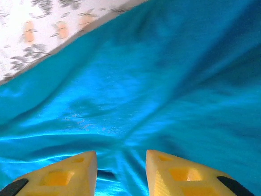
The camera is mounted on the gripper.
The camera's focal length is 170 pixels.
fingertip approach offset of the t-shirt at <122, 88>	5.8 cm
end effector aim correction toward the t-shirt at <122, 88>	right: 0.2 cm, up: 1.6 cm
